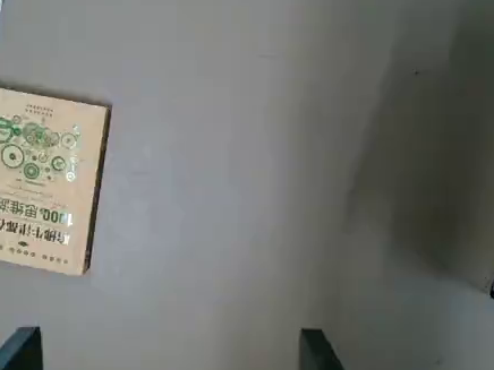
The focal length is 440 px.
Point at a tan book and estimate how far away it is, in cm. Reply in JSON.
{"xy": [37, 146], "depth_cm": 56.3}
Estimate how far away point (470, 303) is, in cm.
58.6
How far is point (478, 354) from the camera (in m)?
0.60
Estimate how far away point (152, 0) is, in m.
0.54
